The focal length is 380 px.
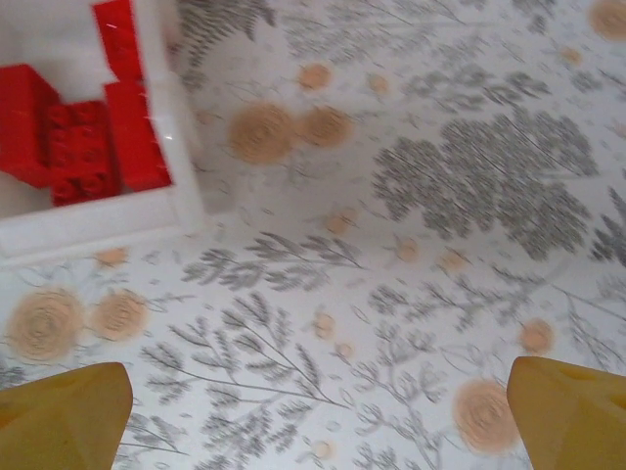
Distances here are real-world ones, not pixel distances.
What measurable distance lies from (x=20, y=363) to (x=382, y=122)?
26.4 centimetres

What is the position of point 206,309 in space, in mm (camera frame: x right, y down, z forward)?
(-64, 44, 225)

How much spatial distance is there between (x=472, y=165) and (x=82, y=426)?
249 mm

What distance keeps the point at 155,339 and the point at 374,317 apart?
0.422 ft

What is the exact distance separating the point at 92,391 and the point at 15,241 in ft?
0.51

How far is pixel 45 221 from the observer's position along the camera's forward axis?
18.9cm

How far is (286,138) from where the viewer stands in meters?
0.25

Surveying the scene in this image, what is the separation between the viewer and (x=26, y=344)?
0.22 metres

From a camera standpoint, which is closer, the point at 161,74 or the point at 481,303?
the point at 161,74

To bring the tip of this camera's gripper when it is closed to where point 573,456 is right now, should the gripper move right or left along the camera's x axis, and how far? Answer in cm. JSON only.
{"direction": "right", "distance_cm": 4.8}

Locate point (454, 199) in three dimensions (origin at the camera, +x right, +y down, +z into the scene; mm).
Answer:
(90, -23, 248)

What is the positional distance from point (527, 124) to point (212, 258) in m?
0.23

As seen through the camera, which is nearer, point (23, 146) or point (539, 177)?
point (23, 146)

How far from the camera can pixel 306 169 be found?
249mm

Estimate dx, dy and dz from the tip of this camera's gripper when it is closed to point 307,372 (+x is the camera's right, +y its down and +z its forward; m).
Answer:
(-0.006, 0.044, 0.126)

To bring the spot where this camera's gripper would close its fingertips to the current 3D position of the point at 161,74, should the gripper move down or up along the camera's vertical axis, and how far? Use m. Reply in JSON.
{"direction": "up", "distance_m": 0.109}

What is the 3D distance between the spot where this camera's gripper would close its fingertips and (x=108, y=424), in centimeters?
4.9

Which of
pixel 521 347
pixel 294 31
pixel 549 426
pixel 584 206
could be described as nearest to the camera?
pixel 549 426

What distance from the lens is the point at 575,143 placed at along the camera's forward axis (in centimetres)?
26.2

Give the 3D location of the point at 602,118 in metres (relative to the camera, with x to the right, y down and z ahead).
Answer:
(0.203, -0.082, 0.267)

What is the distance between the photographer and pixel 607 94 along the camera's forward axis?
272 mm

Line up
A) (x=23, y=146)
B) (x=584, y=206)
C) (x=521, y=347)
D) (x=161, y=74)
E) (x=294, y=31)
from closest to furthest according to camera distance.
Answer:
(x=161, y=74) < (x=23, y=146) < (x=521, y=347) < (x=584, y=206) < (x=294, y=31)

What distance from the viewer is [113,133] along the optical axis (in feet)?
0.70

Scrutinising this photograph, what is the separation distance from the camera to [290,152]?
25.1 centimetres

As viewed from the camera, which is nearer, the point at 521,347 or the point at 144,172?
the point at 144,172

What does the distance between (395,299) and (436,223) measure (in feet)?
0.18

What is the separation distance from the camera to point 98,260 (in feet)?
0.75
